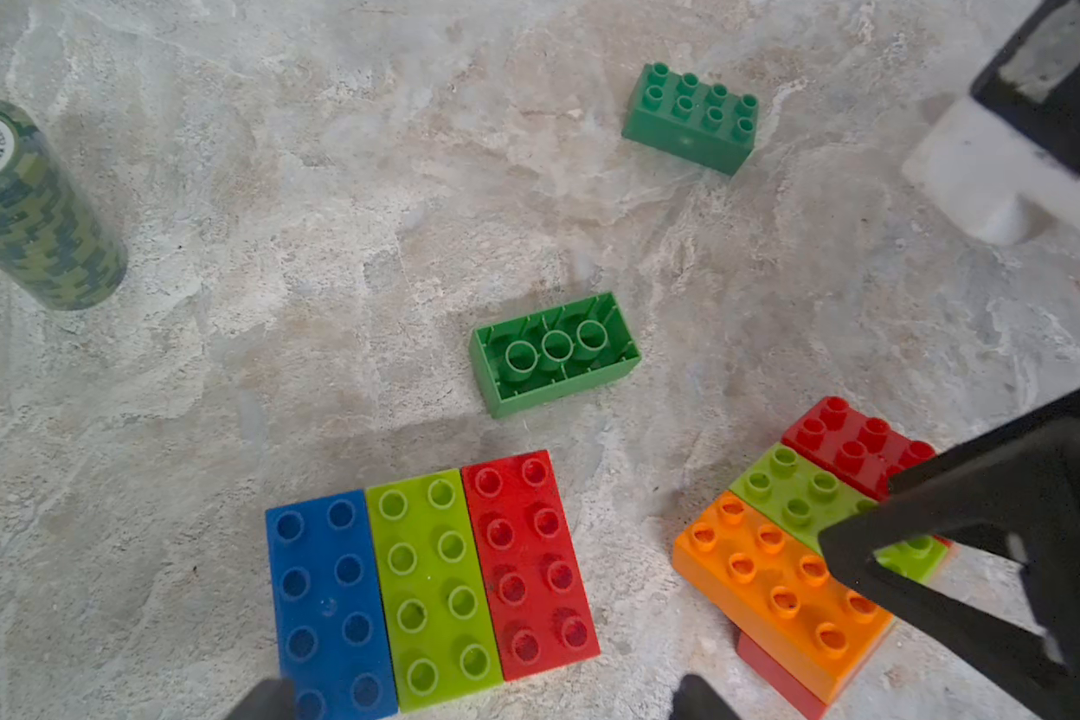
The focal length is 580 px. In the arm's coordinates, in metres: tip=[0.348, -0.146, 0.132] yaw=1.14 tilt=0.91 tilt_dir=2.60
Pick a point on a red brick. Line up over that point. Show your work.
Red brick: at (775, 681)
Going straight down, the gripper lands at: (445, 676)
Error right in the picture: about 0.118 m
Error up in the picture: about -0.004 m
Picture right, in the arm's axes = (cos(yaw), sin(yaw)) = (cos(1.14), sin(1.14)) = (0.418, 0.909)
Picture up, in the arm's axes = (-sin(yaw), cos(yaw)) = (-0.909, 0.418)
Move = error right * picture right + error up * picture up = 0.118 * (0.418, 0.909) + (-0.004) * (-0.909, 0.418) = (0.053, 0.106) m
New position = tip + move = (0.348, -0.146) + (0.053, 0.106) = (0.401, -0.040) m
Distance to move = sqrt(0.053^2 + 0.106^2) = 0.119 m
Lined up already (within 0.02 m)? 0.119 >= 0.02, so no
